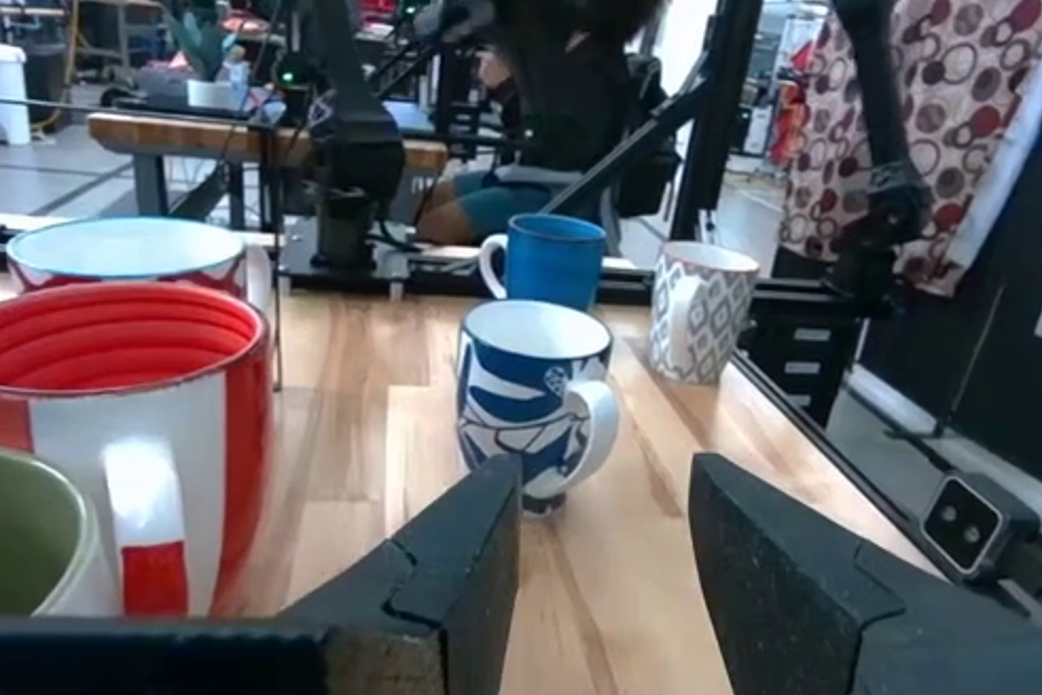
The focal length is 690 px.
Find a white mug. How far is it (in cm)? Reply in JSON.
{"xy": [706, 274], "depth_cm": 53.4}
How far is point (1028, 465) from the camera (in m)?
2.070
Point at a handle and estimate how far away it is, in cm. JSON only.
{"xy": [140, 479], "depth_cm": 17.1}
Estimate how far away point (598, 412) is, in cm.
34.1
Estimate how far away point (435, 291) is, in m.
0.707
